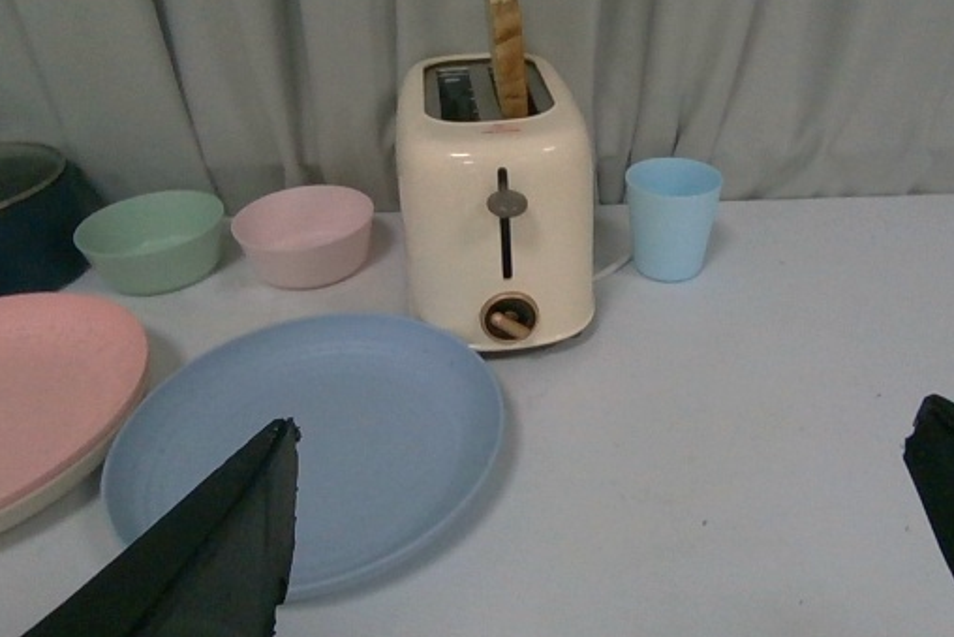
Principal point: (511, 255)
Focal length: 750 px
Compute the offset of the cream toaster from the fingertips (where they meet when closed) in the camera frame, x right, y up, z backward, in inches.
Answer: [-0.7, 1.5, -14.8]
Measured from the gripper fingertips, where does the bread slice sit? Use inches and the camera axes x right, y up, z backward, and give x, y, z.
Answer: [-0.5, 6.4, -16.2]
